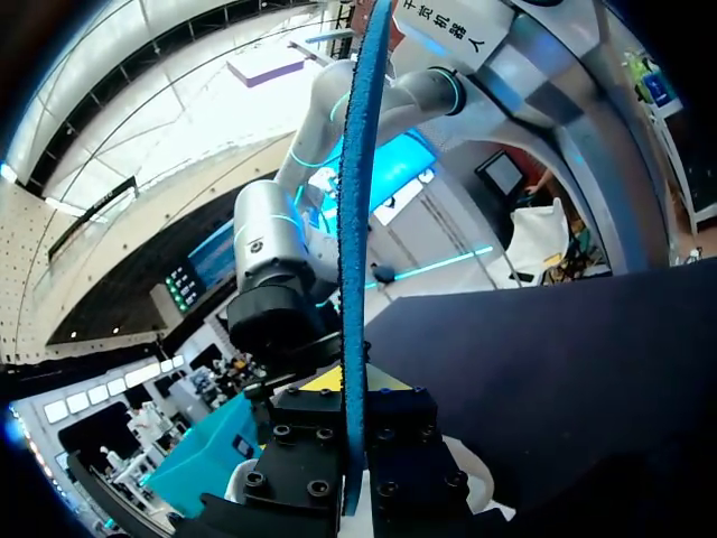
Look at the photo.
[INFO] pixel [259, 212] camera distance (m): 0.3
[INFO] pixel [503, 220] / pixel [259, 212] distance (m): 1.9
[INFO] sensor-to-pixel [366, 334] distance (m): 0.9
